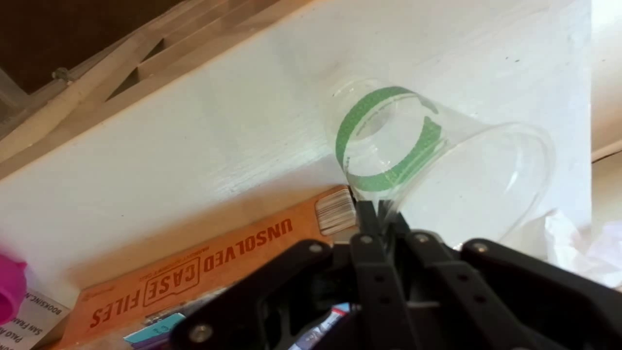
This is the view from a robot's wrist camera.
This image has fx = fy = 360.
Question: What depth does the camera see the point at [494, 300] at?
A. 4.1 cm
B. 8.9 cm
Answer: B.

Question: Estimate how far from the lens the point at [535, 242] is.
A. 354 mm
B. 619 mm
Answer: A.

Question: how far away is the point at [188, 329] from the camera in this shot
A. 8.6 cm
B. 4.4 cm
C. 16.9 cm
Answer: A.

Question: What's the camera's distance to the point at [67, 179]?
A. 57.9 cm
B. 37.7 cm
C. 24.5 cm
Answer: C.

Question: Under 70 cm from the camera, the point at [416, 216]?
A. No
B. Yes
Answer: B.

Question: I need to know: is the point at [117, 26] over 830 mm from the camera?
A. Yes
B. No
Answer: A.

